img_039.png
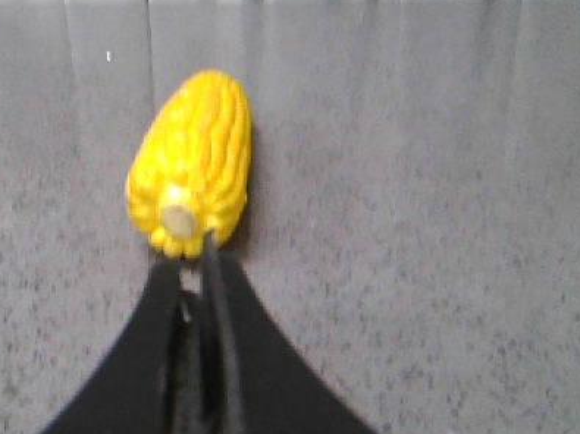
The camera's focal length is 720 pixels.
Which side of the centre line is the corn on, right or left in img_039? Left.
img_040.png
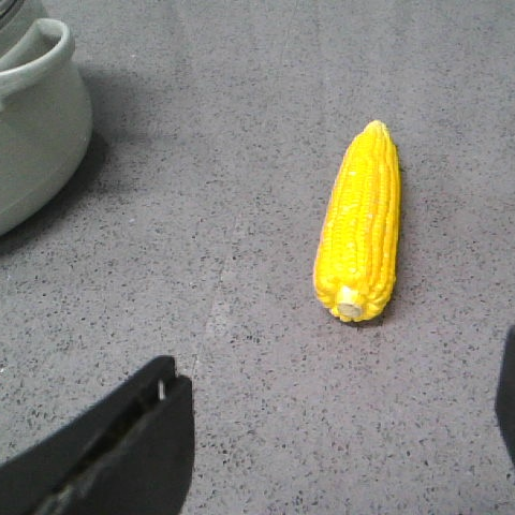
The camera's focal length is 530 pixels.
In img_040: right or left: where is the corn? Right.
